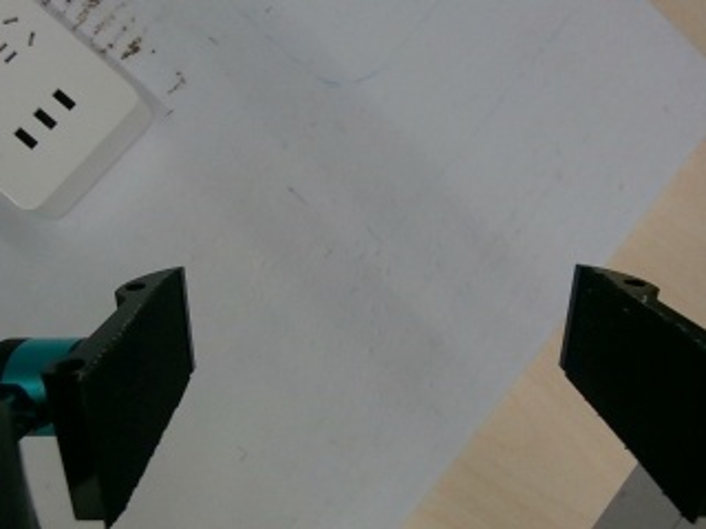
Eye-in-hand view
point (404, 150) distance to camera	30.0 centimetres
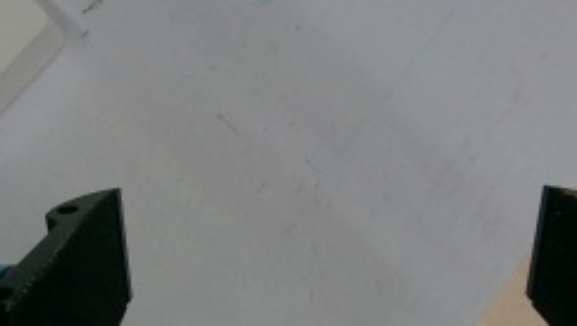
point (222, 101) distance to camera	28.4 centimetres
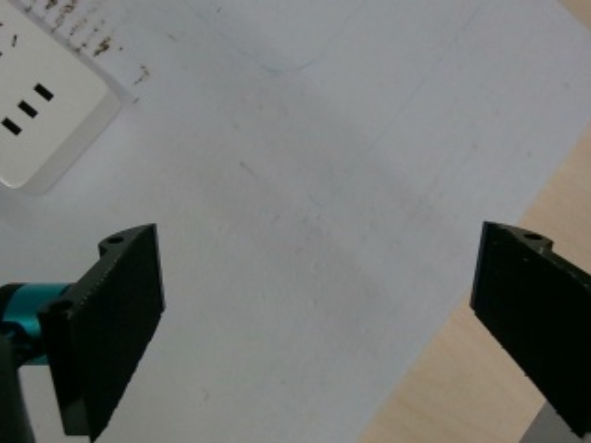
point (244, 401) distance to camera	27.0 centimetres
